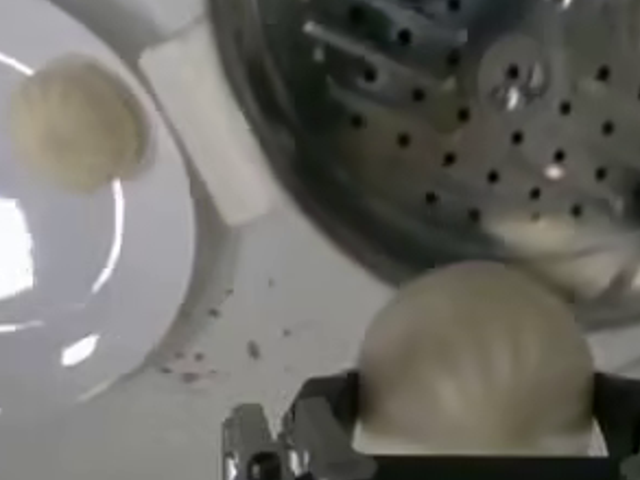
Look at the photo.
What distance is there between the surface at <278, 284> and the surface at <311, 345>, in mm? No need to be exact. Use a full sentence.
The Euclidean distance from the surface at <278, 284> to the surface at <311, 345> measures 57 millimetres.
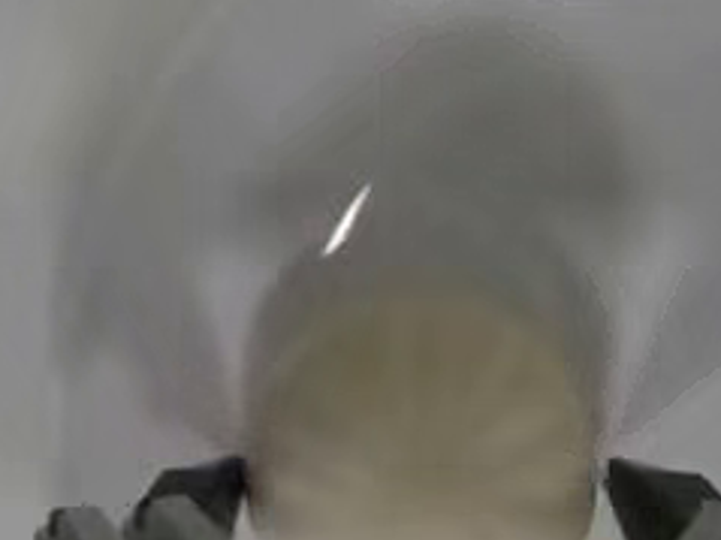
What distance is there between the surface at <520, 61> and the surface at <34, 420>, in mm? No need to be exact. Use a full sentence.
The Euclidean distance from the surface at <520, 61> to the surface at <34, 420> measures 146 millimetres.
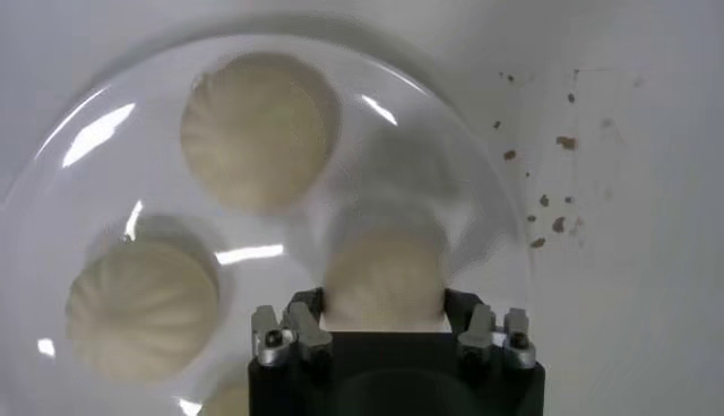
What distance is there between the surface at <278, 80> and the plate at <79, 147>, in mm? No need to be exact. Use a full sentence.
The Euclidean distance from the surface at <278, 80> to the plate at <79, 147> measures 131 millimetres.
